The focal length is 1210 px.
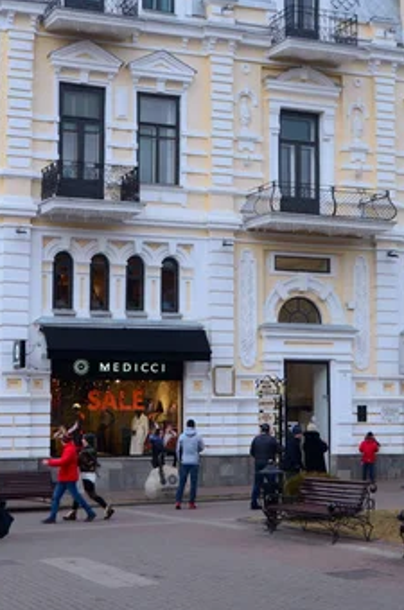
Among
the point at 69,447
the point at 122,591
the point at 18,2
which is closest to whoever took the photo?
the point at 122,591

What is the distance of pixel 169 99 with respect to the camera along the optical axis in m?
32.3

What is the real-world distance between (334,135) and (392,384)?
7190 millimetres

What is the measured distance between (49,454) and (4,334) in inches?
125

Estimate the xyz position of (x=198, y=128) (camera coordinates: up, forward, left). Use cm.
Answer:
(475, 3229, 10)

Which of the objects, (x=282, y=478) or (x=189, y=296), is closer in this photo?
(x=282, y=478)

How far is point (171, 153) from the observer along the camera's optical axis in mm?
32165

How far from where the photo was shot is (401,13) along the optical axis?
3556cm

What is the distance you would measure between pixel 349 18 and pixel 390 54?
1.57 m

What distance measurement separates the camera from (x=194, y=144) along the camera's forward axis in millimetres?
32213

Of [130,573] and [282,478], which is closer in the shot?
[130,573]

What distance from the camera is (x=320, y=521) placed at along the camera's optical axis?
19281 mm

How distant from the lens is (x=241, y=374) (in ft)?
105

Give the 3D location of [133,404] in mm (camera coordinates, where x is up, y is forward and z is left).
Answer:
(-2591, 31542, 1775)

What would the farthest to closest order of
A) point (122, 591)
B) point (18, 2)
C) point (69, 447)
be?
point (18, 2), point (69, 447), point (122, 591)

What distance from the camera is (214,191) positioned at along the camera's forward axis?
32.2m

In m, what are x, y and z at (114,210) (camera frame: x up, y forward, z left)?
(2.34, 29.91, 2.18)

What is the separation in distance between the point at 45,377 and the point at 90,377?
1285 mm

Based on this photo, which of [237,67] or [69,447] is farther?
[237,67]

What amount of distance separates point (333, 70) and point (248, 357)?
8.57 metres

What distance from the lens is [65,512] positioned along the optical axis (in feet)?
81.9

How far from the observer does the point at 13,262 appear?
29.8 meters

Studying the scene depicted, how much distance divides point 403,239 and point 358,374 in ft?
13.4
